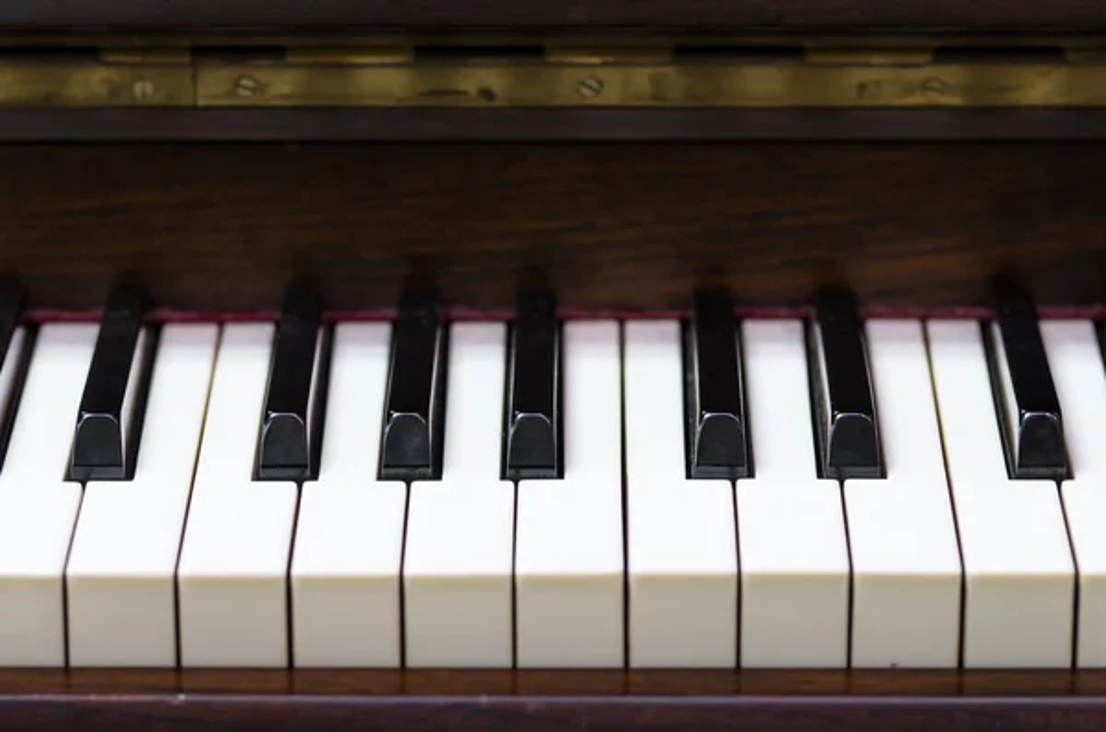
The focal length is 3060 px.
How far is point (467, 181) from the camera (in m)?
0.72
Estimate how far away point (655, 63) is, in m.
0.70
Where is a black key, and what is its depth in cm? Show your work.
Pixel: (1023, 389)
Endpoints: (1005, 283), (1040, 478)
Apparent span = √((1040 - 1005)² + (478 - 283)²) = 198 px
Actual span ≈ 4.5 cm
Depth = focal length · actual span / apparent span = 3060 · 4.5 / 198 = 69.5 cm
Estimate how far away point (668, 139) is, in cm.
70.9
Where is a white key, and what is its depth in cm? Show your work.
Pixel: (998, 520)
Endpoints: (950, 321), (1035, 664)
Apparent span = √((1035 - 950)² + (664 - 321)²) = 353 px
Actual span ≈ 7.7 cm
Depth = focal length · actual span / apparent span = 3060 · 7.7 / 353 = 66.7 cm
